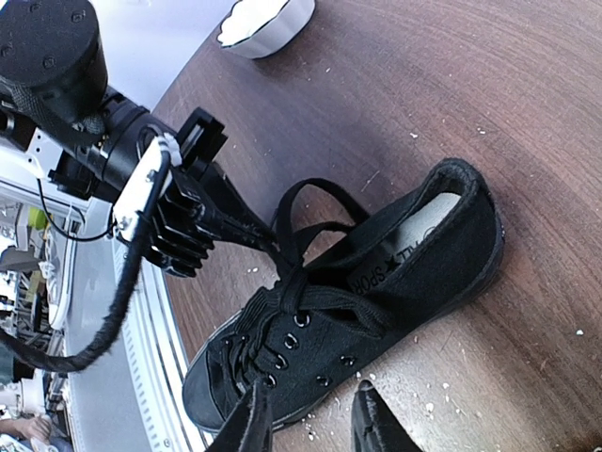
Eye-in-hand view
The white bowl @ [266, 19] and point [475, 229]: distance, in centimeters? Leave out the unit. 30.5
Point [353, 260] and point [268, 41]: distance, in centimeters? Leave out the unit. 28.4
Point [530, 204] and point [256, 281]: distance, in centimeters? Leave out the unit. 20.6
Point [503, 219] and point [249, 342]: distance, in centimeters? Leave out the unit. 16.5
Which one is deeper in the image, point [530, 204] or point [256, 281]? point [256, 281]
How far from the camera would you say the white bowl @ [266, 19] is, in centimeters? Leave out the unit. 29.4
Estimate the camera's range to point [503, 219]. In centimeters, please. Leave out the unit. 15.5
